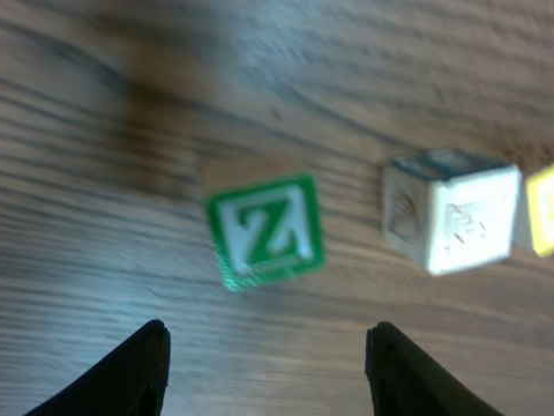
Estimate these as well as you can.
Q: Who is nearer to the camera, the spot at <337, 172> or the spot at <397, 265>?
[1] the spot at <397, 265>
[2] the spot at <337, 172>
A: [2]
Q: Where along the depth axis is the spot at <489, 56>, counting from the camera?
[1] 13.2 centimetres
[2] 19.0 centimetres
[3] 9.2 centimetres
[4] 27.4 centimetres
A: [1]
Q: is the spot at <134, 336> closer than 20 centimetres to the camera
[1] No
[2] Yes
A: [2]
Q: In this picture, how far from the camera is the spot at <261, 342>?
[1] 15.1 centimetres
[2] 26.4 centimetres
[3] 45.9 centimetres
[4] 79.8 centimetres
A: [1]
